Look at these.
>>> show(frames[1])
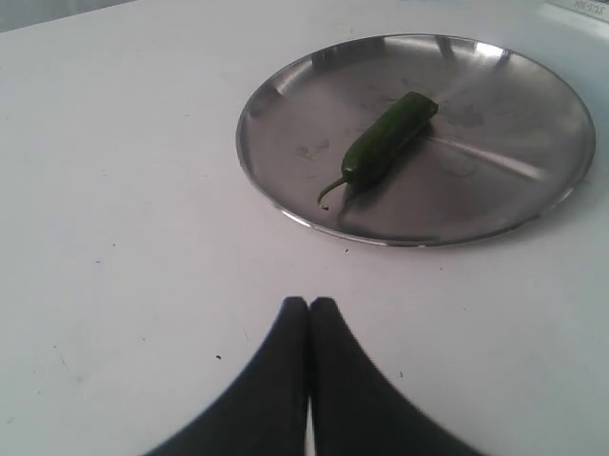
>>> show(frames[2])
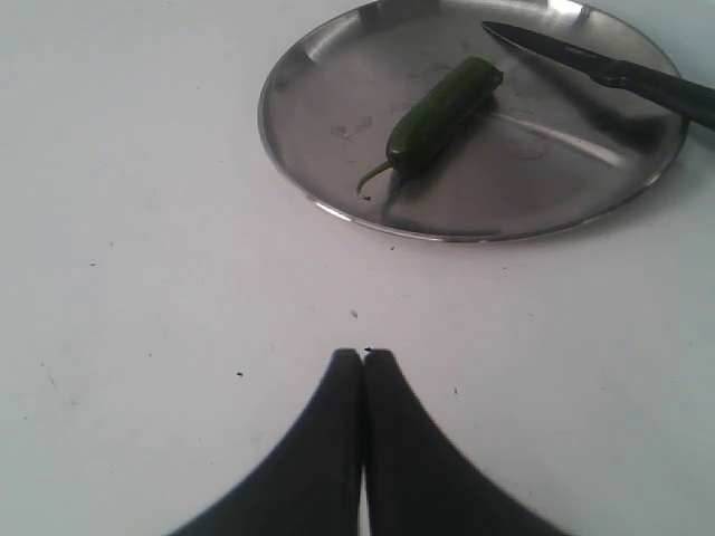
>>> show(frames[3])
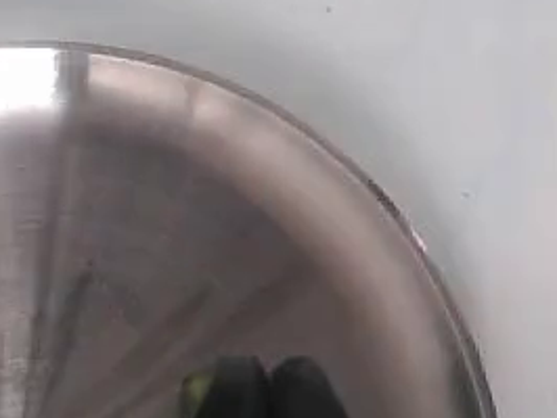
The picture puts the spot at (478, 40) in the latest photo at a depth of 335 millimetres.
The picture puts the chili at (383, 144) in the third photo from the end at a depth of 335 millimetres.
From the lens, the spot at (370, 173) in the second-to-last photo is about 329 millimetres away.
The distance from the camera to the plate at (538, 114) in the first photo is 365 millimetres.
